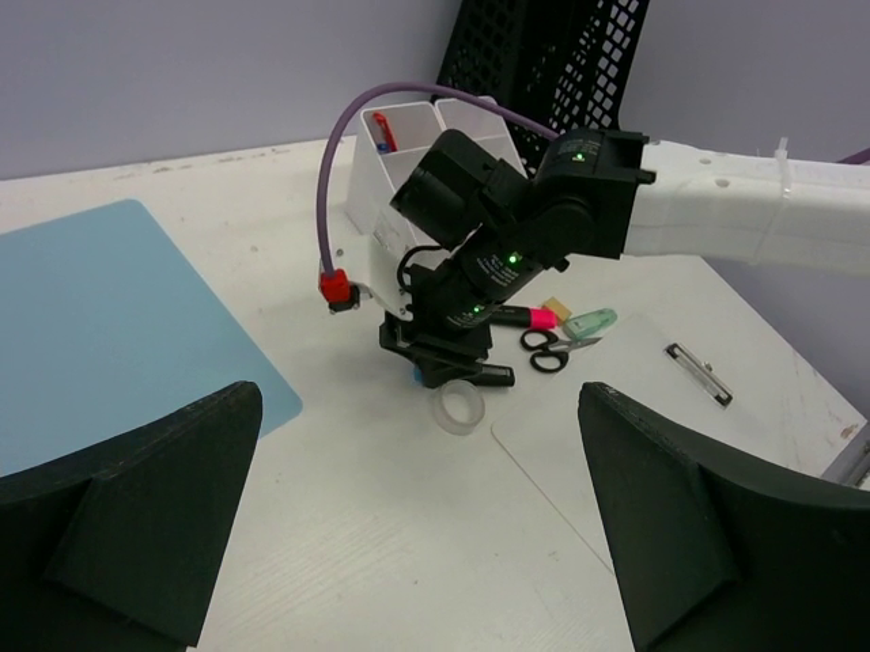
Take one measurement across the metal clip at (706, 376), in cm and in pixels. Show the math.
Real size ~ 9.6 cm
Endpoints: (673, 344), (731, 400)
Size in pixels = sqrt((731 - 673)**2 + (400 - 344)**2) = 81 px
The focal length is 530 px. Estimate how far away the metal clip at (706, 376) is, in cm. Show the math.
Depth = focal length * real size / size in pixels = 530 * 9.6 / 81 = 62.8 cm
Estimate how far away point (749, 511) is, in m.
0.068
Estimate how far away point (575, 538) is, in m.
0.487
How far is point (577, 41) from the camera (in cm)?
72.4
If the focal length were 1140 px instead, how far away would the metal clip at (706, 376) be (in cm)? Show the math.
Depth = focal length * real size / size in pixels = 1140 * 9.6 / 81 = 135.1 cm
